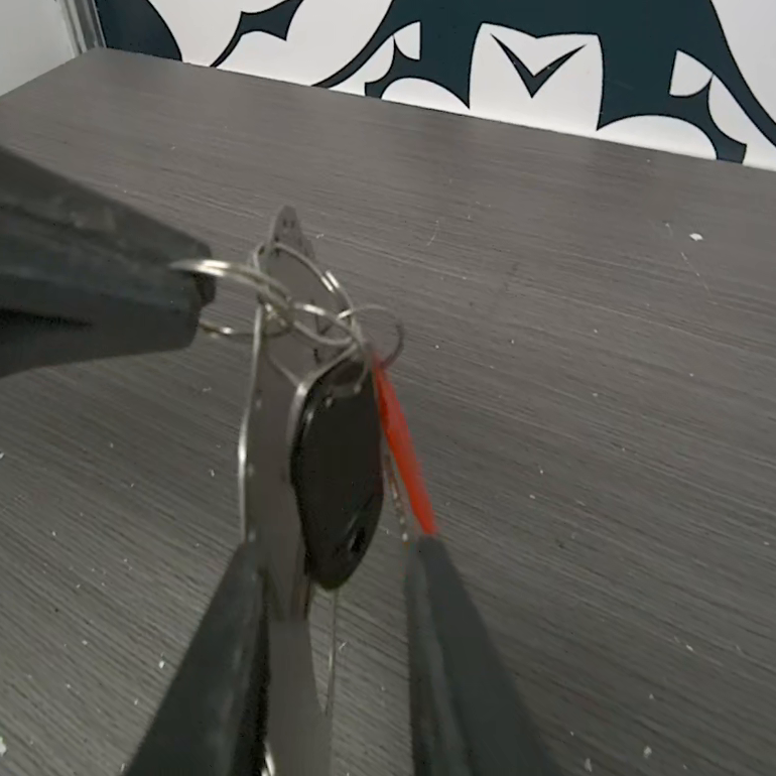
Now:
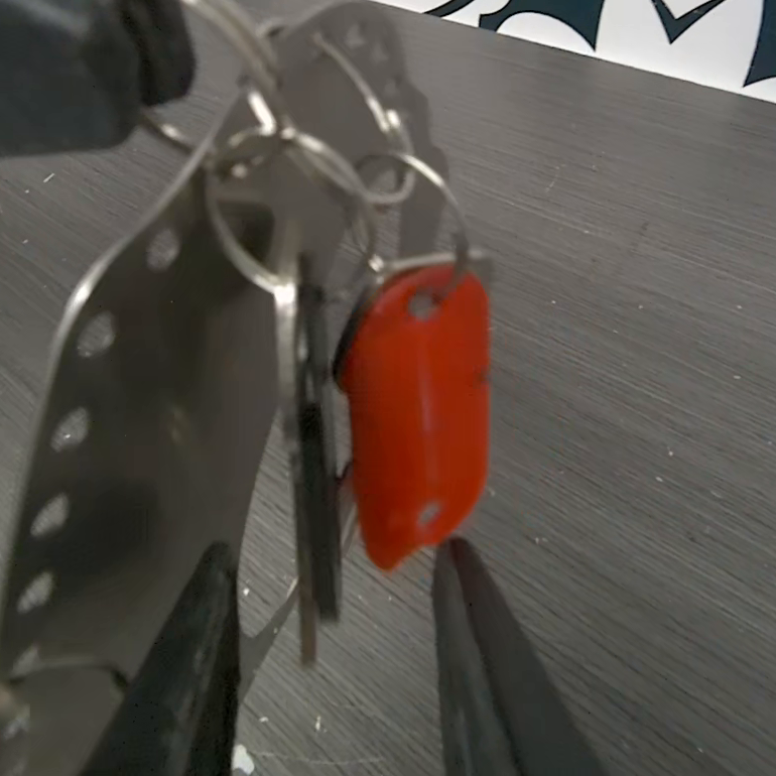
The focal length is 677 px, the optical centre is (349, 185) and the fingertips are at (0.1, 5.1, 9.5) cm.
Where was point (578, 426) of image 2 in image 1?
[462, 459]
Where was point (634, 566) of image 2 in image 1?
[512, 579]
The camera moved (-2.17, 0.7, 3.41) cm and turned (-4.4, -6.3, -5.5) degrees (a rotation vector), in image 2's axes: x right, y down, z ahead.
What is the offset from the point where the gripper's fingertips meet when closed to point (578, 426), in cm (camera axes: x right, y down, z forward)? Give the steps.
Same point in image 1: (462, 459)
Lens distortion: small
With the camera's turn undone = (462, 459) rotated by (4.4, 6.3, 5.5) degrees = (511, 419)
Parallax in x = 511 - 578 = -67 px
Pixels from centre = 511 - 349 = 162 px
Depth = (focal length · move right - pixels from centre · move ahead) / parallax = (677 · (-2.17) - 162 · 3.41) / (-67) = (-1469.09 - 552.42) / (-67) = -2021.51 / (-67) = 30.2 cm
Right of the camera ≈ 10.2 cm
Down from the camera ≈ 10.0 cm
From the fingertips = (right, down, depth) - fingertips = (10.2, 10.0, 30.2) - (0.1, 5.1, 9.5) = (10.1, 4.9, 20.7) cm
Would the fingertips close on that exact spot? no
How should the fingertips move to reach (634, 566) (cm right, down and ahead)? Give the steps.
Same point in image 1: (512, 579)
Lens distortion: small
With the camera's turn undone = (512, 579) rotated by (4.4, 6.3, 5.5) degrees = (548, 539)
Parallax in x = 548 - 634 = -86 px
Pixels from centre = 548 - 349 = 199 px
Depth = (focal length · move right - pixels from centre · move ahead) / parallax = (677 · (-2.17) - 199 · 3.41) / (-86) = (-1469.09 - 678.59) / (-86) = -2147.68 / (-86) = 25.0 cm
Right of the camera ≈ 10.6 cm
Down from the camera ≈ 13.2 cm
From the fingertips = (right, down, depth) - fingertips = (10.6, 13.2, 25.0) - (0.1, 5.1, 9.5) = (10.5, 8.1, 15.5) cm
Would the fingertips close on that exact spot? no
